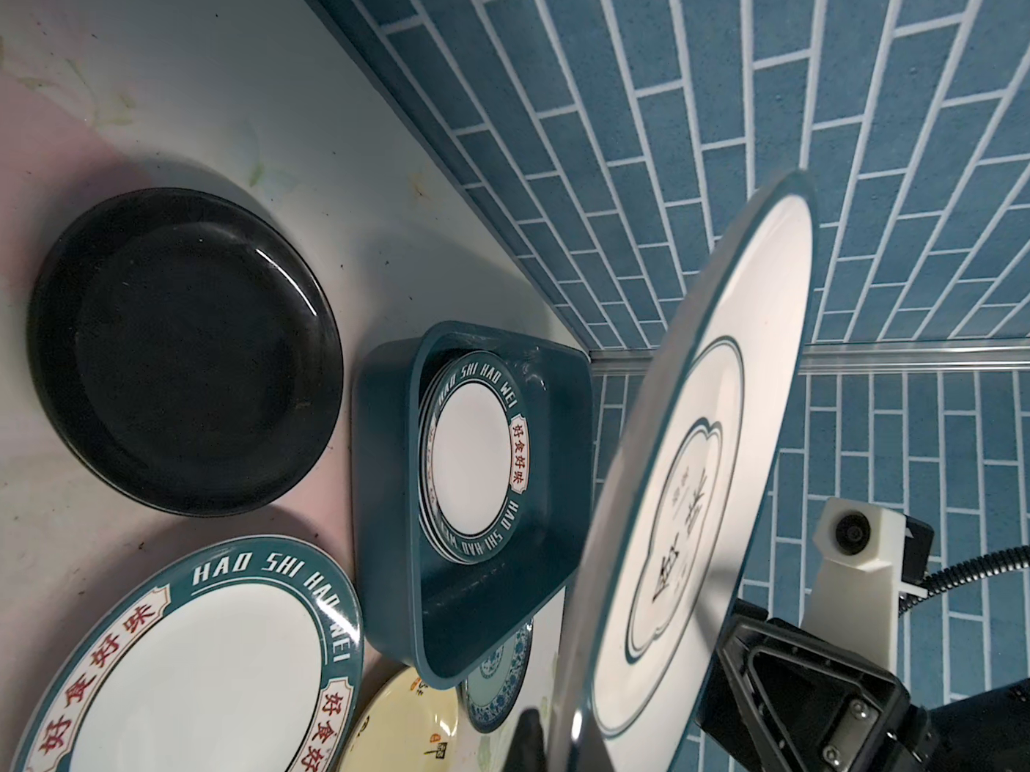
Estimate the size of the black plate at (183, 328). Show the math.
Actual span ≈ 14.1 cm
Edge pixels: (79, 458), (291, 246)
Apparent span = √((291 − 79)² + (458 − 246)²) = 300 px
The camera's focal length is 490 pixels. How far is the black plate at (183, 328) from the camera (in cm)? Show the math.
Distance from the camera = focal length × actual span ÷ apparent span = 490 × 14.1 ÷ 300 = 23.0 cm
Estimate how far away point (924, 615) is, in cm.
64.5
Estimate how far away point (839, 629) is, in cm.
23.0
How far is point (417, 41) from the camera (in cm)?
35.5
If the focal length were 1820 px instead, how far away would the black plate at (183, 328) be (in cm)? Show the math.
Distance from the camera = focal length × actual span ÷ apparent span = 1820 × 14.1 ÷ 300 = 85.5 cm
